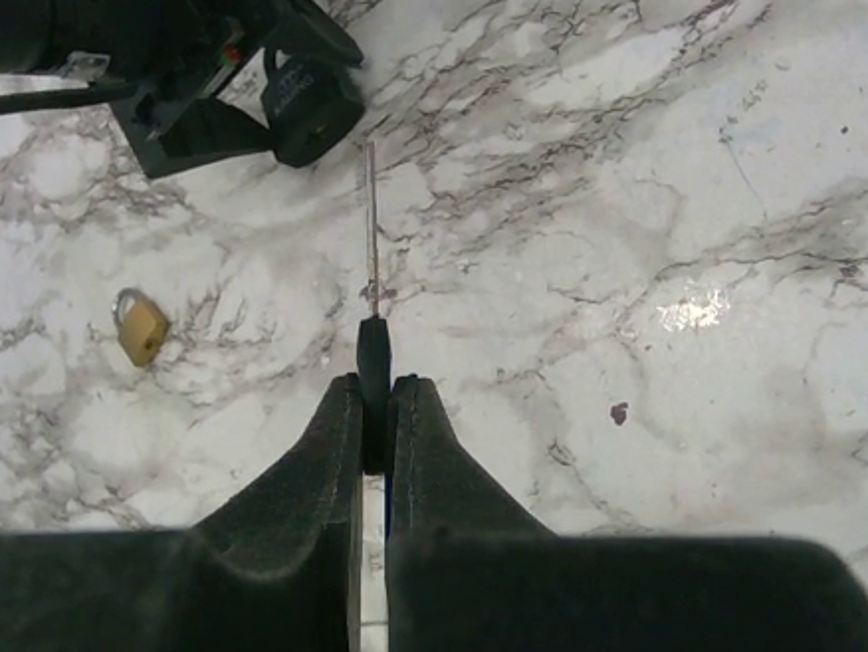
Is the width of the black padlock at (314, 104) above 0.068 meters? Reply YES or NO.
NO.
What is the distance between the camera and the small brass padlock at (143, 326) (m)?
0.514
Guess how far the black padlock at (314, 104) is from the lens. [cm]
41.7
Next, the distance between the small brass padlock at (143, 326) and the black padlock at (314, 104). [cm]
20.1
